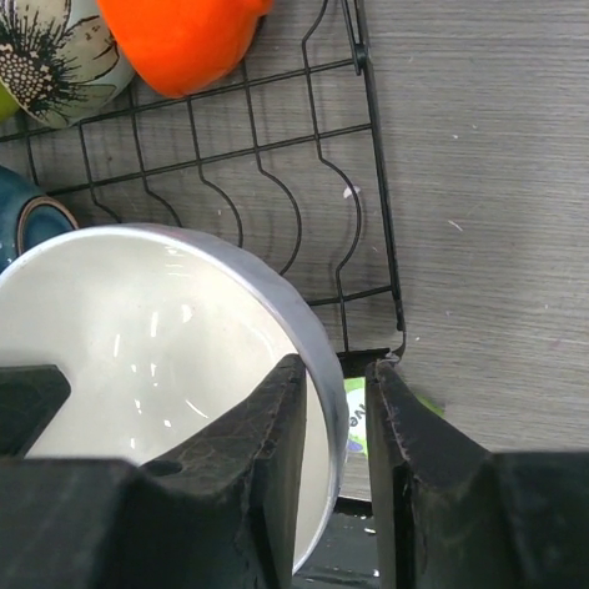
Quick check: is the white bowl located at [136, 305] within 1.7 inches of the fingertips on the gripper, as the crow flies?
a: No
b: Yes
a
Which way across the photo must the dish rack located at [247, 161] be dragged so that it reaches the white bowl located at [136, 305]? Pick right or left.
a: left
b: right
a
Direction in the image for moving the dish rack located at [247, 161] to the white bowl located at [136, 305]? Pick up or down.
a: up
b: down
b
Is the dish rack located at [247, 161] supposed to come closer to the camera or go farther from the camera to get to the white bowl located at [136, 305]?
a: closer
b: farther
a
